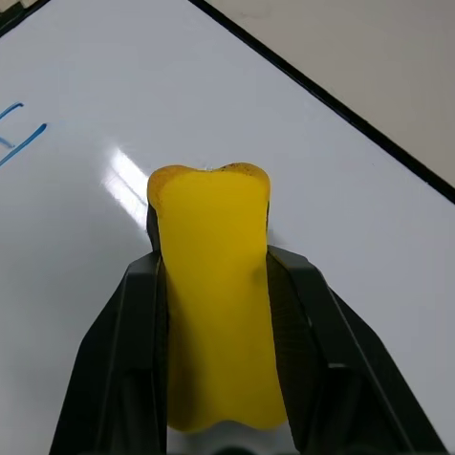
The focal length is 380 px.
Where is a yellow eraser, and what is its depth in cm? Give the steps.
Position in the image: (210, 210)
Edges: (207, 171), (224, 419)
Span in the image = √((224 − 207)² + (419 − 171)²) = 249 px
Real span ≈ 6.2 cm
Depth = focal length × real span ÷ span in the image = 380 × 6.2 ÷ 249 = 9.5 cm
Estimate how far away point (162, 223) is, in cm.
9.7
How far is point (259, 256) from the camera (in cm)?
9.6
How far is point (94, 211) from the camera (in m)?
0.145
